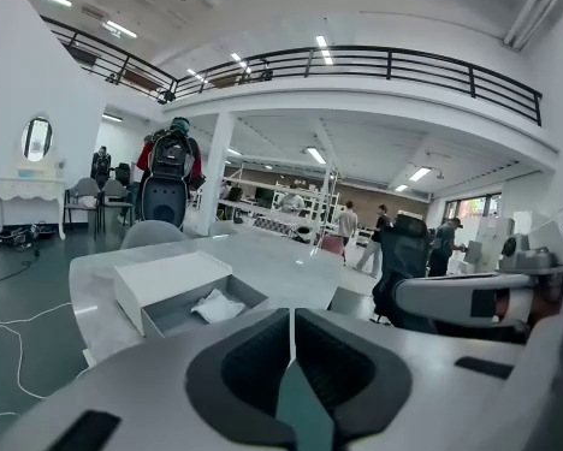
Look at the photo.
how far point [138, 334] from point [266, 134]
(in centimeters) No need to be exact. 488 cm
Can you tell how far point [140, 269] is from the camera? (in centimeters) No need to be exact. 33 cm
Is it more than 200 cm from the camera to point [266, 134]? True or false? true
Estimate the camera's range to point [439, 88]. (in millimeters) 1449 mm
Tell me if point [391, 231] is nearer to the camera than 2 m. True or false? true
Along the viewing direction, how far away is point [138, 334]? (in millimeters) 255 mm
